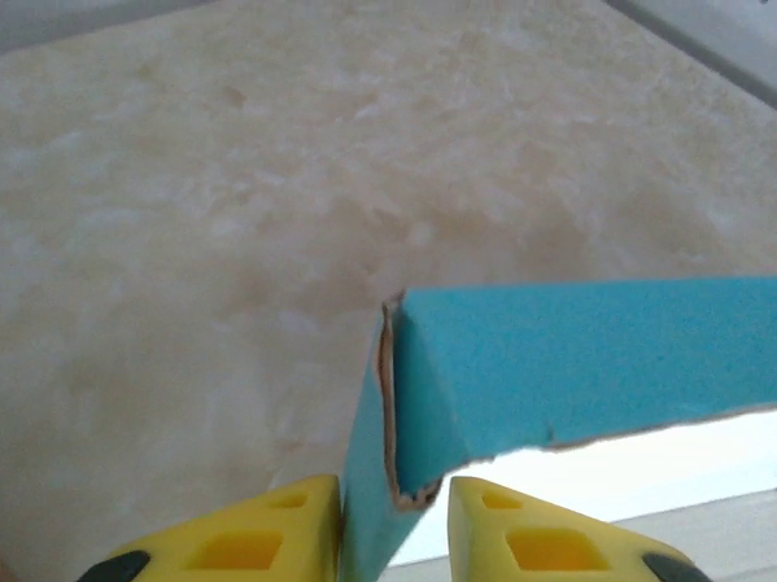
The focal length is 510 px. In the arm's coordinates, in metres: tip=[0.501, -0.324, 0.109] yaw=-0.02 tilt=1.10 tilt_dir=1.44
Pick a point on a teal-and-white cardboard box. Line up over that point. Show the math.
Teal-and-white cardboard box: pixel (594, 357)
Spot straight below the gripper: (395, 501)
Error right in the picture ~ 0.016 m
Error up in the picture ~ 0.007 m
Picture right, in the arm's axes = (cos(yaw), sin(yaw)) = (cos(-0.02), sin(-0.02)) = (1.000, -0.020)
Picture up, in the arm's axes = (-sin(yaw), cos(yaw)) = (0.020, 1.000)
Move = error right * picture right + error up * picture up = 0.016 * (1.000, -0.020) + 0.007 * (0.020, 1.000) = (0.016, 0.007) m
Target = tip + move = (0.501, -0.324) + (0.016, 0.007) = (0.517, -0.317) m
Length of the move = sqrt(0.016**2 + 0.007**2) = 0.017 m
Lined up to begin with (within 0.02 m)? 0.017 < 0.02, so yes
